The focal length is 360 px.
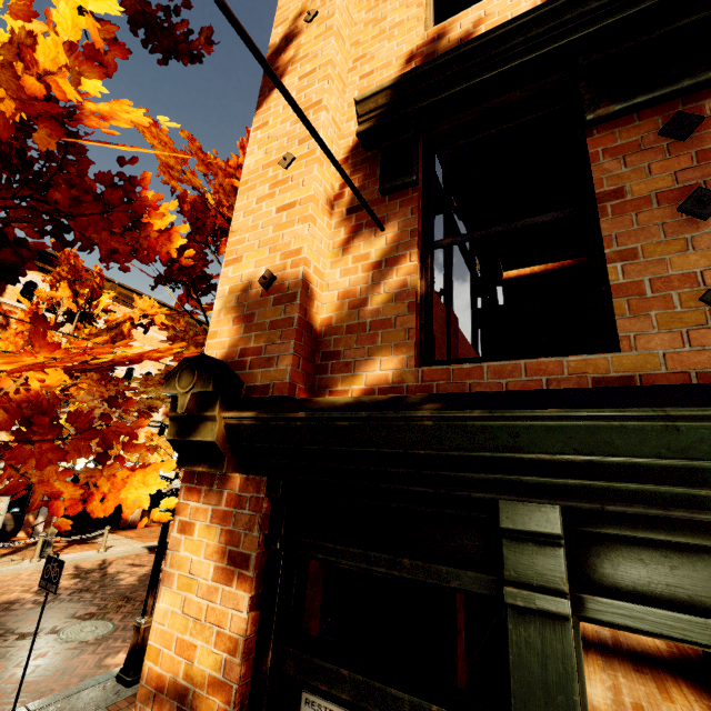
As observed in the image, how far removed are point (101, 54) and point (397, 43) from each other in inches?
116

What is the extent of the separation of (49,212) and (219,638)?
8.64ft

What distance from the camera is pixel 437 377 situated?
2074 mm

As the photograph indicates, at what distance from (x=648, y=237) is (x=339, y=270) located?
1.84 meters

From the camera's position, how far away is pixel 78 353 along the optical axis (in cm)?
150

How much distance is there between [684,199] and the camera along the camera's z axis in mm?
1731

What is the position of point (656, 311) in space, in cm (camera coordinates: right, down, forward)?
(140, -20, 165)

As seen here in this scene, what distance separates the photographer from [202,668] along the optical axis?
207cm

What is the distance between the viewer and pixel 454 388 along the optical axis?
6.57 ft

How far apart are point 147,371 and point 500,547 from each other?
21671mm

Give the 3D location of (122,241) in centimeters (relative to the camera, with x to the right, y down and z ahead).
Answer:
(-166, -81, 254)

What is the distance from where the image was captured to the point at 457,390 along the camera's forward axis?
1.99 metres

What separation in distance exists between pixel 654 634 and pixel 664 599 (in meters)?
0.15

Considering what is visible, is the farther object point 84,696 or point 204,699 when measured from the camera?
point 84,696

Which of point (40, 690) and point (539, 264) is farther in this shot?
point (539, 264)

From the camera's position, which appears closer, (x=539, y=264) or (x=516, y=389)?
(x=516, y=389)

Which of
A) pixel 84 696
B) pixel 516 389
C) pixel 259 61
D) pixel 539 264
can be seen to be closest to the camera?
pixel 259 61

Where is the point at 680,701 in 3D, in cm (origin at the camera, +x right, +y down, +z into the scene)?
(582, 620, 637)

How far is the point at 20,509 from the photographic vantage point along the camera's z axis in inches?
582

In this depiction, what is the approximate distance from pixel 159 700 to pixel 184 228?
10.0 ft

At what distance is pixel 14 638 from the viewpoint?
7.16 m

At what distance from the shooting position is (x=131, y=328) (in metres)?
14.0

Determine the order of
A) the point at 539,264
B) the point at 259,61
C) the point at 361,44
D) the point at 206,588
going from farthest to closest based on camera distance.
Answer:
the point at 539,264 → the point at 361,44 → the point at 206,588 → the point at 259,61
